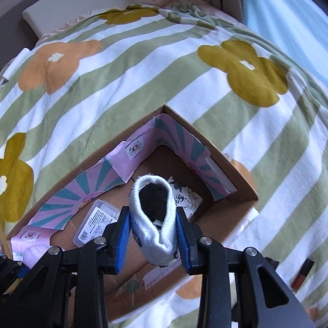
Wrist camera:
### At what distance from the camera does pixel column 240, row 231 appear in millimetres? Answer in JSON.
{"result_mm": 145}

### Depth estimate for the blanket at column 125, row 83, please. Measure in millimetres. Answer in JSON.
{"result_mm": 307}

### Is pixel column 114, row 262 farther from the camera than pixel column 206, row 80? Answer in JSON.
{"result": false}

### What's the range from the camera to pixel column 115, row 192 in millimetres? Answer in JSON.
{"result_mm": 248}

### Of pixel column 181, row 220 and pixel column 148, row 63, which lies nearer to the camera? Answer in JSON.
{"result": "pixel column 181, row 220"}

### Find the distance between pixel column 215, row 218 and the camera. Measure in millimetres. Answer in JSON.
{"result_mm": 191}

